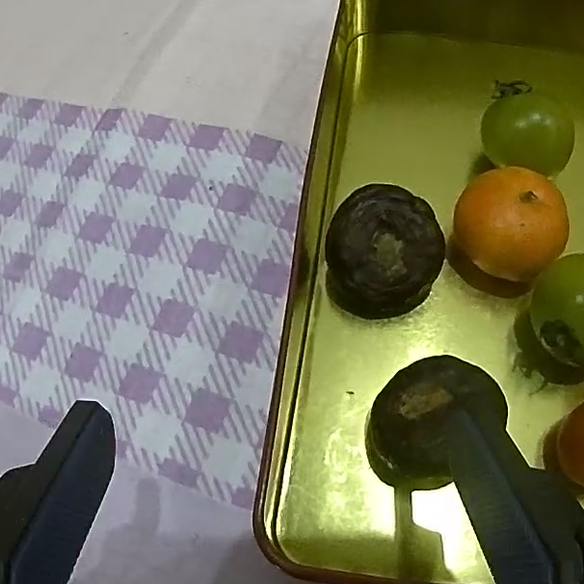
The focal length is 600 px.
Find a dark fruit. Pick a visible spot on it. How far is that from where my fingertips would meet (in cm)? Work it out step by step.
Where the fingertips would meet: pixel (278, 408), depth: about 13.1 cm
Dark fruit: pixel (385, 247), depth: about 18.6 cm
Forward = object depth - fingertip depth = 18.6 - 13.1 = 5.5 cm
Right of the fingertips: about 3.4 cm
Down from the fingertips: about -3.7 cm
Total distance = sqrt(forward^2 + right^2 + down^2) = sqrt(5.5^2 + 3.4^2 + (-3.7)^2) = 7.4 cm
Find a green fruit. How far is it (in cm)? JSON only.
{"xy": [525, 129], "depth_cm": 19.9}
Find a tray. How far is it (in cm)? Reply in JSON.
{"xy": [429, 29], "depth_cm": 25.9}
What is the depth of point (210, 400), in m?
0.192
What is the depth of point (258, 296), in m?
0.209
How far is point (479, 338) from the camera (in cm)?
19.2
